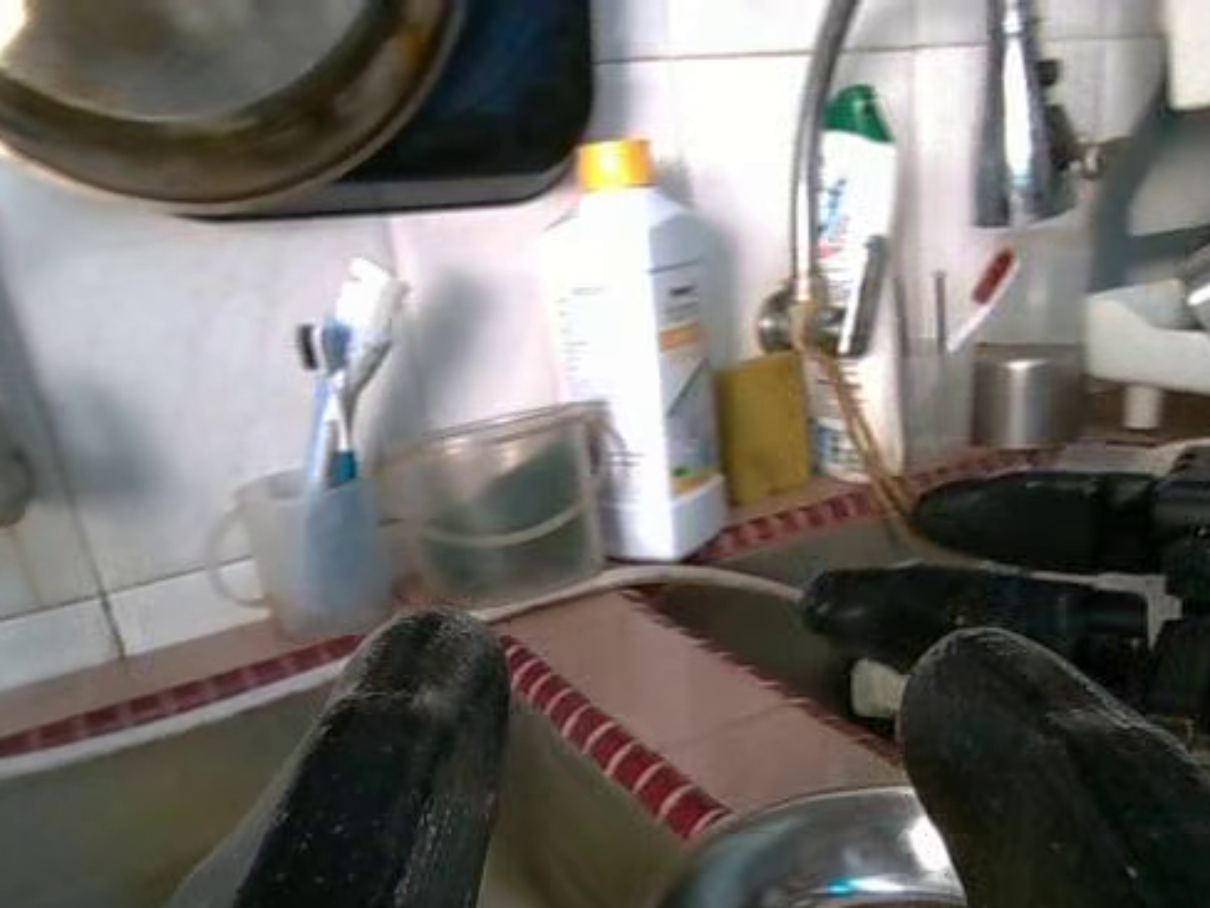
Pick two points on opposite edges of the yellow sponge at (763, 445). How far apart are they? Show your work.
Physical size ≈ 8.8 cm
Opposite edges: (758, 359), (767, 495)
Size in pixels = √((767 − 758)² + (495 − 359)²) = 136 px
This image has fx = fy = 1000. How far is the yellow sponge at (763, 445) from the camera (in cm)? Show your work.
Distance = focal length × physical size / size in pixels = 1000 × 8.8 / 136 = 64.7 cm
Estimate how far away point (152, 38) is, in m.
0.41
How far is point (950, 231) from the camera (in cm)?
72.9
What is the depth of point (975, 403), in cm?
72.6
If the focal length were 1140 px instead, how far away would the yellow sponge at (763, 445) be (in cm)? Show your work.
Distance = focal length × physical size / size in pixels = 1140 × 8.8 / 136 = 73.8 cm
